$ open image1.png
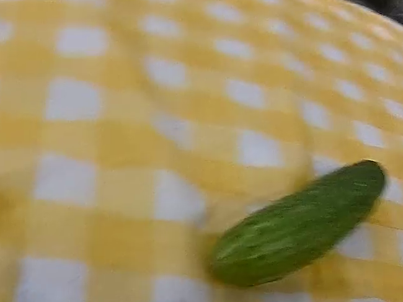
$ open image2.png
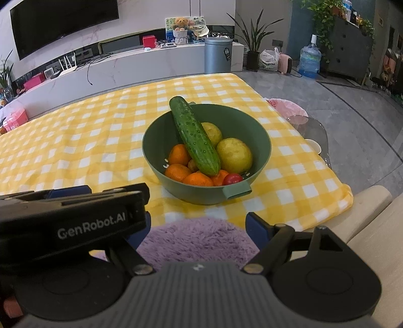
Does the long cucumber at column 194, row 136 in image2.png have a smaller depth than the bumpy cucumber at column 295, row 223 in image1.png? no
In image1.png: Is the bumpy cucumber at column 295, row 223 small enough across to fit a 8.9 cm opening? yes
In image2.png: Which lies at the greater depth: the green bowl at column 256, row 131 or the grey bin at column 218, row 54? the grey bin
